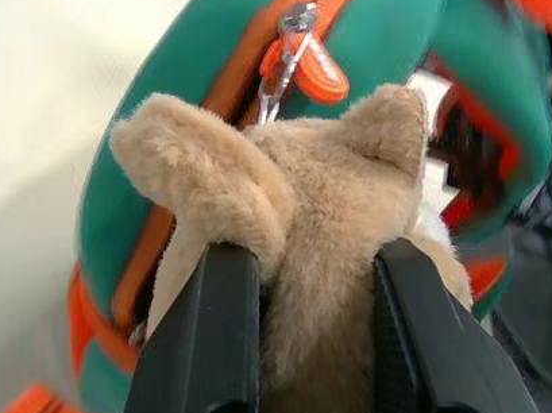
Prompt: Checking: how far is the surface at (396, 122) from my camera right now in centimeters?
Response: 9.9cm

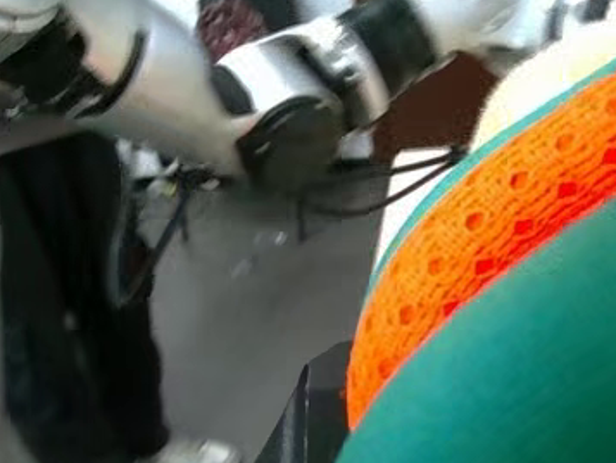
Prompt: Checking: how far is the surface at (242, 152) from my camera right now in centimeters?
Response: 36.2cm

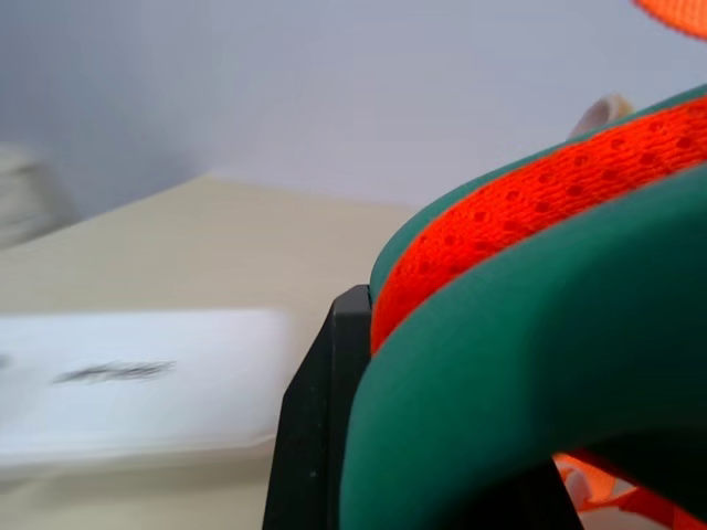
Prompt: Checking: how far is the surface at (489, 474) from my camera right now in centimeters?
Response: 5.6cm

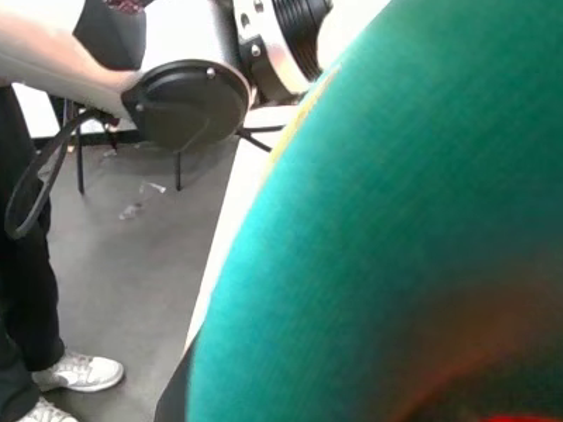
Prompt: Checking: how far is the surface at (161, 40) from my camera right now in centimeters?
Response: 29.5cm

